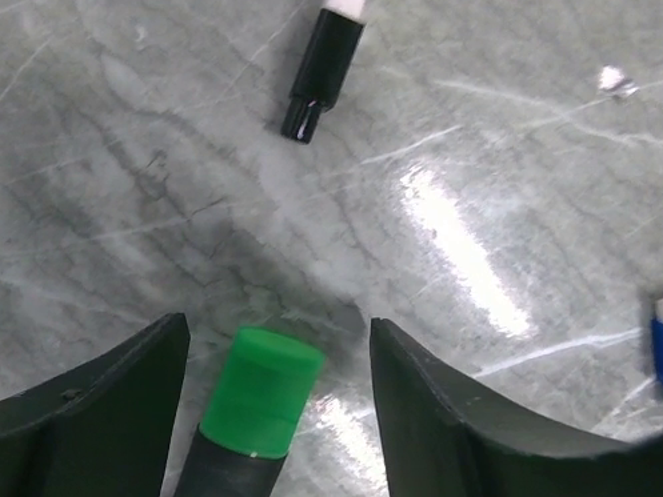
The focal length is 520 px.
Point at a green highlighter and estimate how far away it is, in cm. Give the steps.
Location: (240, 443)
Edges: (189, 447), (275, 481)
Span in the image = √((275 − 189)² + (481 − 447)²) = 92 px
Actual span ≈ 2.5 cm
Depth = focal length × actual span / span in the image = 520 × 2.5 / 92 = 14.1 cm
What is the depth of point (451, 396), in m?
0.089
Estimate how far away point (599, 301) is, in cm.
16.9
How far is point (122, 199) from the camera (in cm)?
14.5
